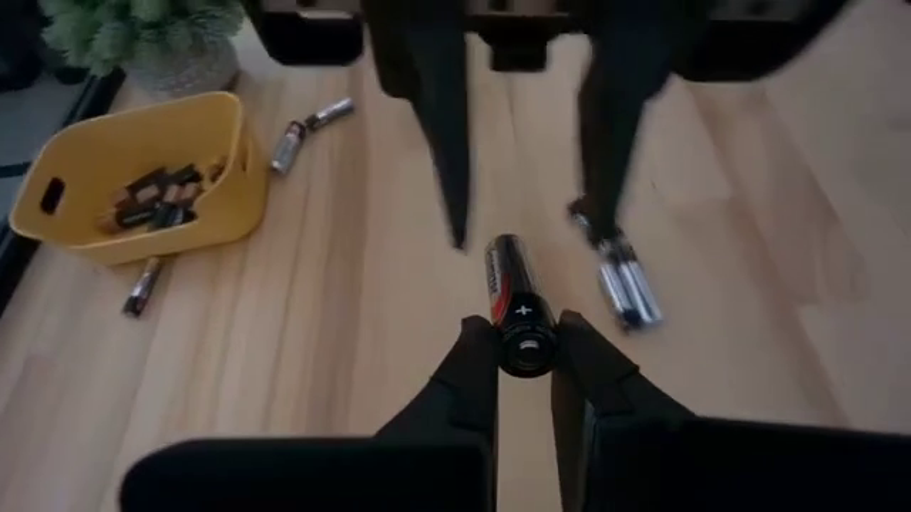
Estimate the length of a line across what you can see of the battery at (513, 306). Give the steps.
Real size ≈ 1.2 cm
Edges: (491, 311), (544, 300)
Size in the image = √((544 − 491)² + (311 − 300)²) = 54 px
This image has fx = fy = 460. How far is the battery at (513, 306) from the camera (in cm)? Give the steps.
Distance from the camera = focal length × real size / size in the image = 460 × 1.2 / 54 = 10.2 cm
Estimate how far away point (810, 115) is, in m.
0.316
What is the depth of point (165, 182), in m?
0.361
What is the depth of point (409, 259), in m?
0.306
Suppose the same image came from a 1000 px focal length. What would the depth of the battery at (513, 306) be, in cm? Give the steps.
Distance from the camera = focal length × real size / size in the image = 1000 × 1.2 / 54 = 22.2 cm
